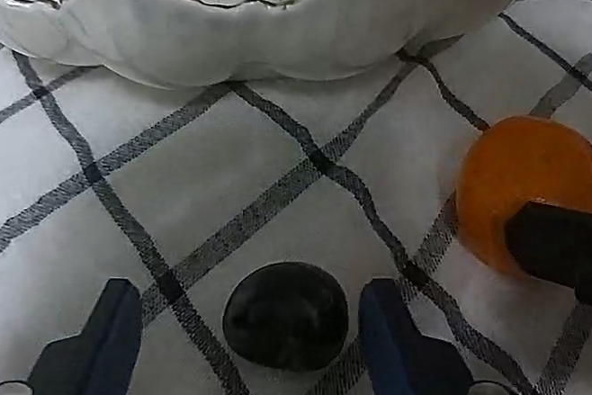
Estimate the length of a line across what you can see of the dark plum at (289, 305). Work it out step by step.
Real span ≈ 2.7 cm
Opposite edges: (276, 370), (298, 261)
Span in the image = √((298 − 276)² + (370 − 261)²) = 111 px
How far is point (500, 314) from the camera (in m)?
0.135
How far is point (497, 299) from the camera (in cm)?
13.8
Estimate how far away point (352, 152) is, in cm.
17.7
